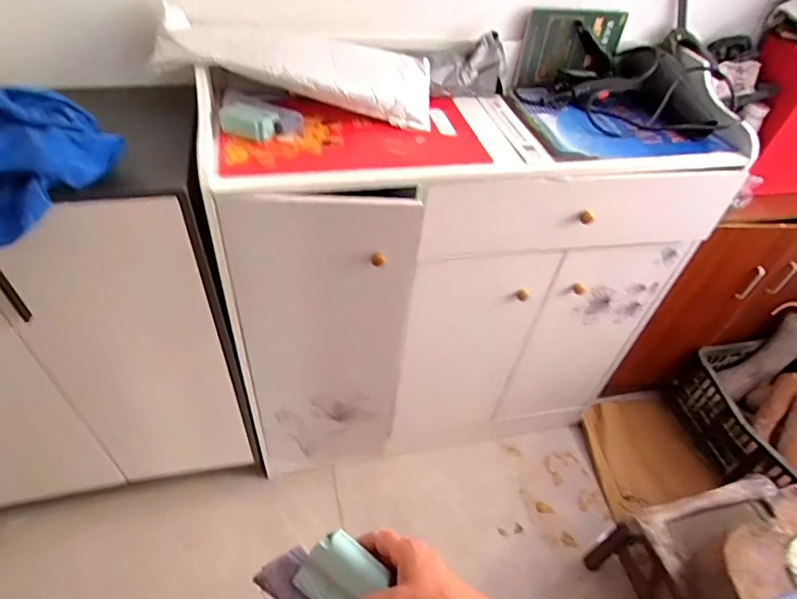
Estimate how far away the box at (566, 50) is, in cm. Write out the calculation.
Opposite edges: (515, 87), (627, 13)
Actual size ≈ 26.8 cm
Apparent size = √((627 − 515)² + (87 − 13)²) = 134 px
Focal length ≈ 500 px
Distance = focal length × actual size ÷ apparent size = 500 × 26.8 ÷ 134 = 100.0 cm
